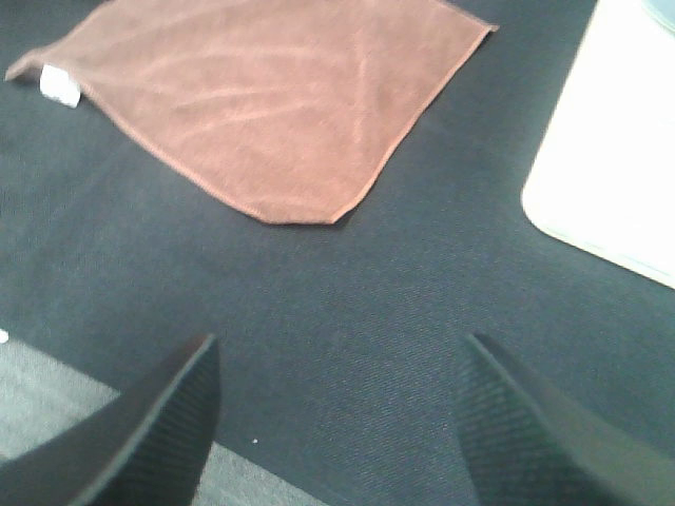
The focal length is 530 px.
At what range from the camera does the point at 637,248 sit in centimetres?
37.4

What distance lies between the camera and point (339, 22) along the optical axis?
0.529 m

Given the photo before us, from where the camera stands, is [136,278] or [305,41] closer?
[136,278]

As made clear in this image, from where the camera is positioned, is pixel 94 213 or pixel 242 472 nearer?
pixel 242 472

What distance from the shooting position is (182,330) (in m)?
0.361

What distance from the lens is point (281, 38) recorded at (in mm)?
512

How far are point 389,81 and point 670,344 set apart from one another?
1.018 feet

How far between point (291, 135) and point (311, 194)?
2.52 inches

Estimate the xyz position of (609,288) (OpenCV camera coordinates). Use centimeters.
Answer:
(20.1, 4.0, 39.4)

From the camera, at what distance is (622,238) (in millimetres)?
373

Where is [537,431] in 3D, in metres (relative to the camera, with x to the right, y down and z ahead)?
(0.032, 0.031, 0.085)

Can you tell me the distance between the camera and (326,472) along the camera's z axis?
32.1 cm

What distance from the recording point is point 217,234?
15.77 inches

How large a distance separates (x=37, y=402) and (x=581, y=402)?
34.9 centimetres

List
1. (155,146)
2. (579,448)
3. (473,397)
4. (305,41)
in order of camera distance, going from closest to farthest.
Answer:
(579,448) < (473,397) < (155,146) < (305,41)

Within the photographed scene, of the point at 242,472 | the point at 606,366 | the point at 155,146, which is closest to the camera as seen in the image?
the point at 242,472

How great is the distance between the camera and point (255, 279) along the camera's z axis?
38.3cm

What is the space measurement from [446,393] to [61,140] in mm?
360

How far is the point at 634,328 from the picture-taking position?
14.93 inches

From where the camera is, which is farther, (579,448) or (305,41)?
(305,41)

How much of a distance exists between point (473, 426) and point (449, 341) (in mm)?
262

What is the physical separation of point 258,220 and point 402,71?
0.687 ft

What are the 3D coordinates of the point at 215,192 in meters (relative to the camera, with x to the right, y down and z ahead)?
(-0.097, -0.034, 0.419)
